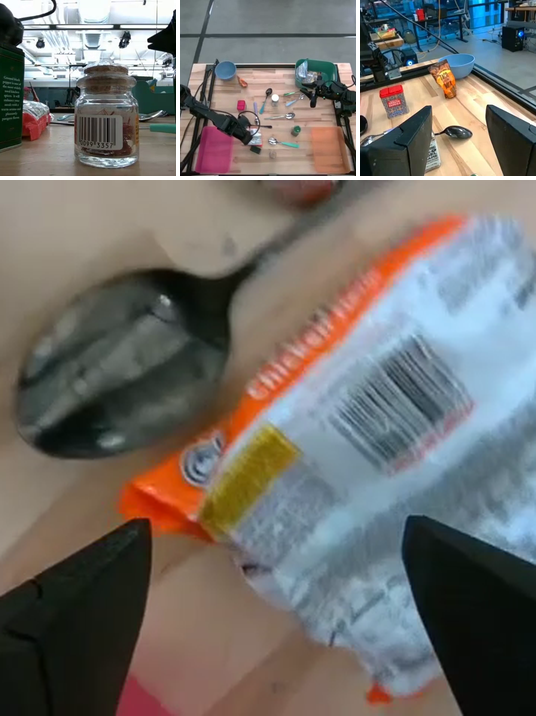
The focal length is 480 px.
Input: The orange-and-white noodle packet at pixel (426, 433): how far above or below the gripper axis, as the wrist camera sees it?
Output: up by 1.8 cm
Input: So is the orange-and-white noodle packet at pixel (426, 433) left of the fingers, or right of them?
[A] left [B] right
Output: B
Input: Along the approach vector, what's the offset from the TCP to the orange-and-white noodle packet at pixel (426, 433)?
[A] 0.9 cm [B] 1.9 cm
Output: B
